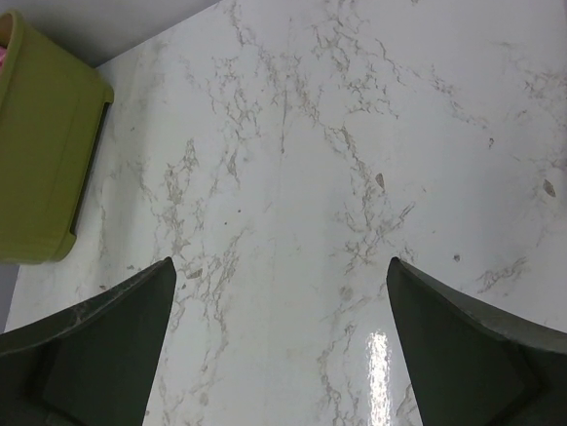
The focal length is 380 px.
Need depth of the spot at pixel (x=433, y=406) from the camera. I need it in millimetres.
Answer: approx. 106 millimetres
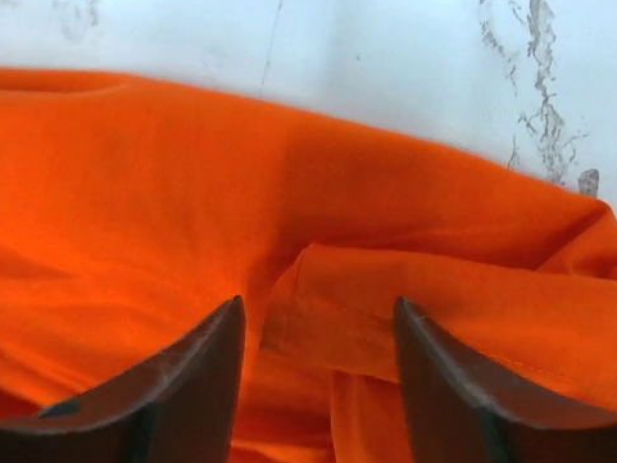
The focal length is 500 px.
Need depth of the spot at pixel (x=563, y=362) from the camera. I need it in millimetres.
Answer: approx. 148 millimetres
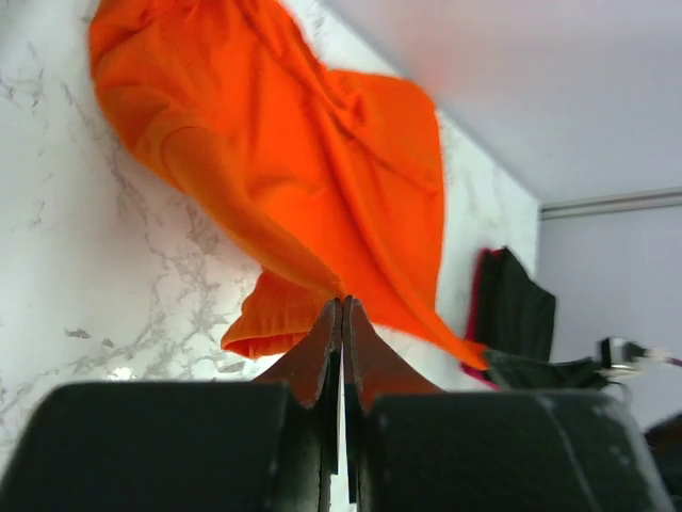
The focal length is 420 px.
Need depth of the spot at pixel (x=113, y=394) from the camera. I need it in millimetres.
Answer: approx. 35 millimetres
